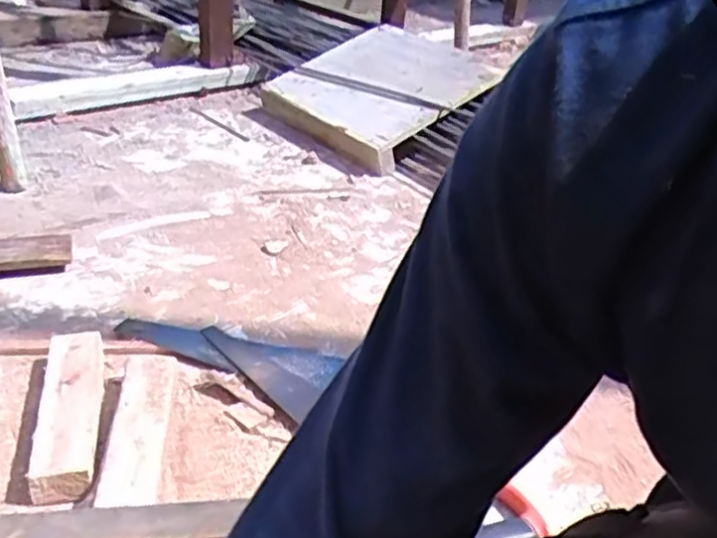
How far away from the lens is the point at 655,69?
0.784 feet

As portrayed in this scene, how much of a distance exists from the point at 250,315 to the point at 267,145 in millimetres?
673

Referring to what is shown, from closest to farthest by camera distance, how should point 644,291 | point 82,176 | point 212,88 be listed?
point 644,291 < point 82,176 < point 212,88

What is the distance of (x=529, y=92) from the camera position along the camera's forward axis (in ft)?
0.890

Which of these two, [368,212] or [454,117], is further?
[454,117]

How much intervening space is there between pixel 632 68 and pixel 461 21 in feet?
6.034

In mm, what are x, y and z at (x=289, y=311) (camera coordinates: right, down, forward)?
(-101, 62, 1076)

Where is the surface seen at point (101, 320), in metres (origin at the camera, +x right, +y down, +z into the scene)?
(-0.354, 0.070, 1.014)

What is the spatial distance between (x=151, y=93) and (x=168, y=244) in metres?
0.747

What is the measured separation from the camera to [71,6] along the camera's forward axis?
2306mm

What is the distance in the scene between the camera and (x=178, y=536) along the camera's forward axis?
2.161 ft

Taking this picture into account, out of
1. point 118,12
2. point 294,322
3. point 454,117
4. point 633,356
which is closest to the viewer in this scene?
point 633,356

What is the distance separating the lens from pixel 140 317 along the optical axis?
1.035 m

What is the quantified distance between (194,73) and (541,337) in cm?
174.6

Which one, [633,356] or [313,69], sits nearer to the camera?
[633,356]

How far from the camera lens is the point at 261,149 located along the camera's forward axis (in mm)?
1608

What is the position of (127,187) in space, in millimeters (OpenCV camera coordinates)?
(-430, -153, 1371)

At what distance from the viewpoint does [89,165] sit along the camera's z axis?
1.440 meters

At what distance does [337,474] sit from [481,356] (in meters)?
0.080

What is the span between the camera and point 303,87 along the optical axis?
67.68 inches

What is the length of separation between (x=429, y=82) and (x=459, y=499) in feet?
4.675

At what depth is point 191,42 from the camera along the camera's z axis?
189.4cm
